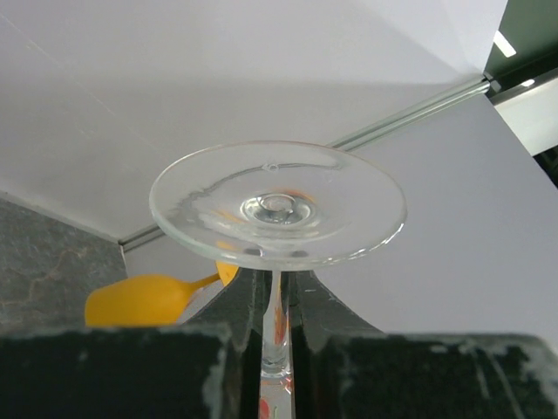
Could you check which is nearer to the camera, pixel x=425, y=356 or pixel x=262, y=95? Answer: Pixel x=425, y=356
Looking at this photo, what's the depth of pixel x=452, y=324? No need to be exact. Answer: 72 cm
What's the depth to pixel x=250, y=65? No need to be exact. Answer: 61 cm
